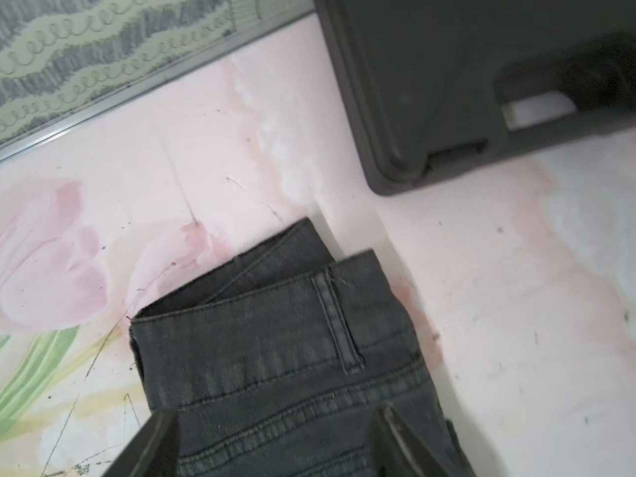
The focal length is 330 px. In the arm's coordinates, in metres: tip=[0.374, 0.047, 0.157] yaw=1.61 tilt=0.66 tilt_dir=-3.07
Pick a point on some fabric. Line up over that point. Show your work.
Fabric: at (275, 350)
Where the gripper would land: (281, 358)
Offset right in the image ≈ -0.004 m
Offset up in the image ≈ 0.005 m
Image right, in the arm's axes = (cos(yaw), sin(yaw)) = (cos(1.61), sin(1.61)) = (-0.039, 0.999)
Image up, in the arm's axes = (-sin(yaw), cos(yaw)) = (-0.999, -0.039)
Move = offset right × image right + offset up × image up = -0.004 × (-0.039, 0.999) + 0.005 × (-0.999, -0.039) = (-0.005, -0.004) m
Target = tip + move = (0.374, 0.047) + (-0.005, -0.004) = (0.369, 0.043) m
Length of the move = √((-0.005)² + (-0.004)²) = 0.006 m
Lined up to begin with (within 0.02 m)? 0.006 < 0.02, so yes
